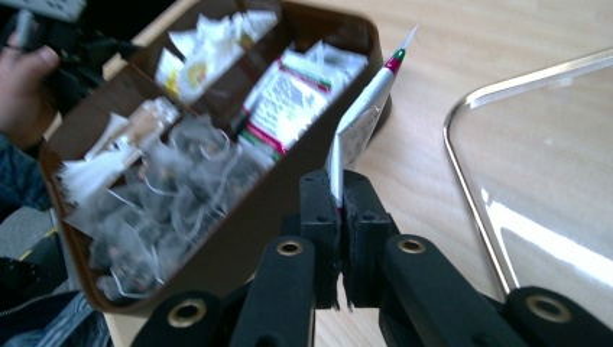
From the look of it, point (515,83) is 22.2cm from the camera.
Of the two, point (253,38) and point (304,97), the farther is point (253,38).
distance from point (159,175) to point (284,96) is roughly 10.4cm
Point (284,96) has a depth from the camera of 22.3cm.
In this image, the depth of point (39,33) is roughly 32.2cm.
A string stretched from point (469,122) to point (253,38) would measure 20.8cm.
The camera sees point (469,122) at a depth of 22.0cm.
